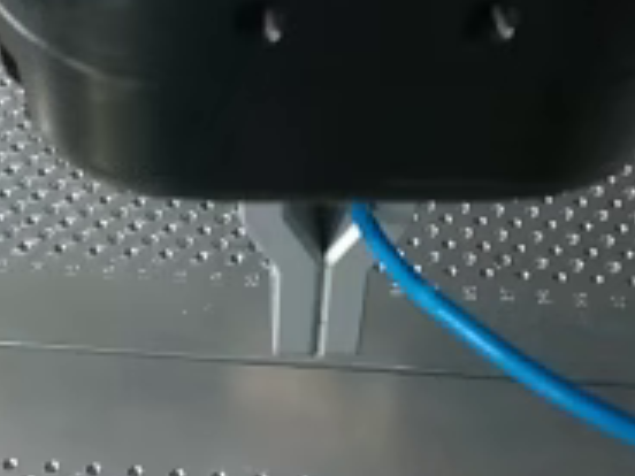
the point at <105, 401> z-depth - 0.514 m
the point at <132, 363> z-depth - 0.531 m
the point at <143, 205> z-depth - 0.609 m
